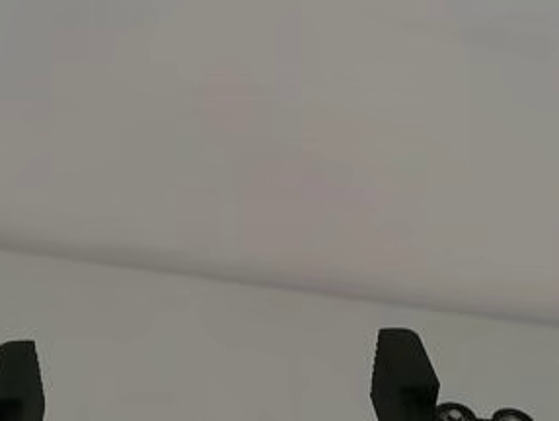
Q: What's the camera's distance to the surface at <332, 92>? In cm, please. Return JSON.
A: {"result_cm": 42.9}
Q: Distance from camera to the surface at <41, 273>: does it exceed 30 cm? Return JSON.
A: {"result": true}
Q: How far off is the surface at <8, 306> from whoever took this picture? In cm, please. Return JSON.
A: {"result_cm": 42.7}
